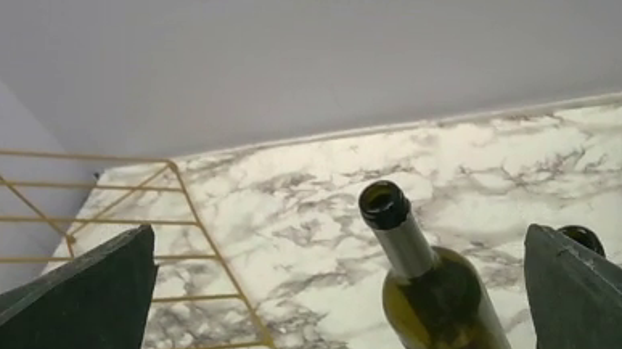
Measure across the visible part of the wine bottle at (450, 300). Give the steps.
Actual size ≈ 6.9 cm
Endpoints: (394, 329), (481, 285)
Size in pixels = √((481 - 394)² + (329 - 285)²) = 97 px
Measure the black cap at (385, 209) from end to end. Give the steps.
Actual size ≈ 3.1 cm
Endpoints: (369, 185), (397, 226)
Size in pixels = √((397 - 369)² + (226 - 185)²) = 50 px
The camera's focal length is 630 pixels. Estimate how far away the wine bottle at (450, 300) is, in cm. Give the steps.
Depth = focal length × actual size / size in pixels = 630 × 6.9 / 97 = 44.8 cm
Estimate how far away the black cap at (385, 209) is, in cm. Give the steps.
Depth = focal length × actual size / size in pixels = 630 × 3.1 / 50 = 39.1 cm
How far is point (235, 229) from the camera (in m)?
0.862
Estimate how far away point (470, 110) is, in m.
0.852
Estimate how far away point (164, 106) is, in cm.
97.0
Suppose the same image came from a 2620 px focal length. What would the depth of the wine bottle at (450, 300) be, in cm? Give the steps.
Depth = focal length × actual size / size in pixels = 2620 × 6.9 / 97 = 186.4 cm
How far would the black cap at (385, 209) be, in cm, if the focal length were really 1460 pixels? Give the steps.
Depth = focal length × actual size / size in pixels = 1460 × 3.1 / 50 = 90.5 cm
